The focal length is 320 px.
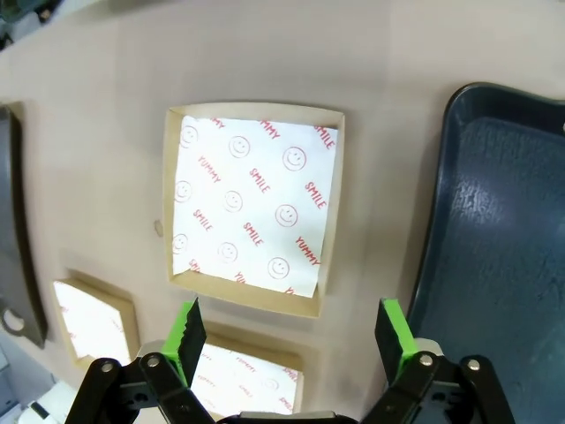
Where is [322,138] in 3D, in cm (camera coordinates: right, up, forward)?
(2.8, 5.8, 22.5)

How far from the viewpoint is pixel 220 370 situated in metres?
0.30

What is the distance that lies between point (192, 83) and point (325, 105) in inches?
4.42

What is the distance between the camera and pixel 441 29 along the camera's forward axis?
182 mm

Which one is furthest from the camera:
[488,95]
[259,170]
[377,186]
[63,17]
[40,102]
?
[40,102]

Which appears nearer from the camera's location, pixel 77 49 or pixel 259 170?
pixel 259 170

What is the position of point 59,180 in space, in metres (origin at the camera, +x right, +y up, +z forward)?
(-0.268, 0.046, 0.316)

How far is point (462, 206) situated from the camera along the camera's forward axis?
0.670ft

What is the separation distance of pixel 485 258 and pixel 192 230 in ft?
0.78

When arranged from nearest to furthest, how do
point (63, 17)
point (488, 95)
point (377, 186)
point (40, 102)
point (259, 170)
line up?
1. point (488, 95)
2. point (377, 186)
3. point (259, 170)
4. point (63, 17)
5. point (40, 102)

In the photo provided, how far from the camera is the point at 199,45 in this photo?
0.766 ft

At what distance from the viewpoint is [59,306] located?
0.34m

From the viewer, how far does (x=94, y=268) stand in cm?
32.8

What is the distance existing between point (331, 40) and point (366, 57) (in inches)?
1.14

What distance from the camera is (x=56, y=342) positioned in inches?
16.14

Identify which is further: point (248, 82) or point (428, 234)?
point (248, 82)

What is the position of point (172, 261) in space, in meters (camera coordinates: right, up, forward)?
(-0.094, -0.036, 0.259)

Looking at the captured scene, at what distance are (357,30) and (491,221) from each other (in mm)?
169

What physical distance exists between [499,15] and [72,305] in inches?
20.56

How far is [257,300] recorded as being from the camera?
0.812ft

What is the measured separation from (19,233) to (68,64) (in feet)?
0.81

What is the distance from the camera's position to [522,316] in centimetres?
20.5

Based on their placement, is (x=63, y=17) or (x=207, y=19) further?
(x=63, y=17)
